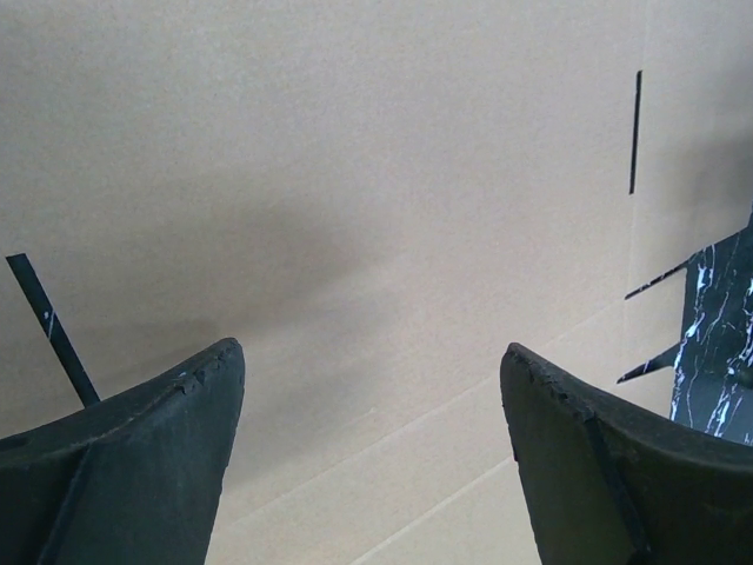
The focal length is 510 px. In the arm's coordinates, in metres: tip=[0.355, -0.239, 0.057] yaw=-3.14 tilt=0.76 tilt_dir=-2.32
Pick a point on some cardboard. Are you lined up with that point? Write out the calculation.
Cardboard: at (315, 179)
Going straight down, the gripper lands at: (313, 307)
Error right in the picture ≈ 0.002 m
Error up in the picture ≈ 0.044 m
Picture right, in the arm's axes = (cos(yaw), sin(yaw)) = (cos(-3.14), sin(-3.14)) = (-1.000, -0.002)
Picture up, in the arm's axes = (-sin(yaw), cos(yaw)) = (0.002, -1.000)
Move = error right · picture right + error up · picture up = 0.002 · (-1.000, -0.002) + 0.044 · (0.002, -1.000) = (-0.002, -0.044) m
Goal = tip + move = (0.355, -0.239) + (-0.002, -0.044) = (0.353, -0.283) m
Length of the move = √((-0.002)² + (-0.044)²) = 0.044 m
Lined up (within 0.02 m)? 0.044 ≥ 0.02, so no
